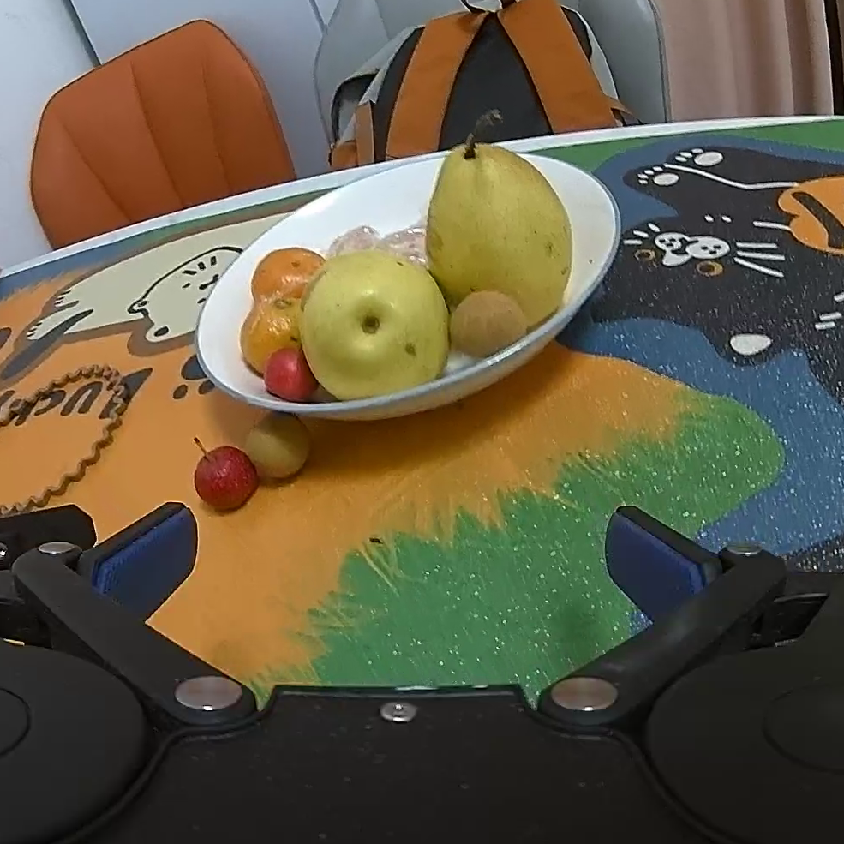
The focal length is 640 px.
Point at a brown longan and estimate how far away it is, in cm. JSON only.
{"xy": [489, 322], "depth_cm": 23.0}
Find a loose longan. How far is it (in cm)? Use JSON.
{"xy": [279, 446], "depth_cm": 25.0}
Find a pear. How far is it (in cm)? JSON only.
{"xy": [496, 228], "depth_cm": 23.1}
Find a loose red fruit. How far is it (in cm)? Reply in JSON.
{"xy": [226, 476], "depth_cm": 25.0}
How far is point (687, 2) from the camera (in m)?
1.186
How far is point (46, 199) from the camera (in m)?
1.007
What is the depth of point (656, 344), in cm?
25.3
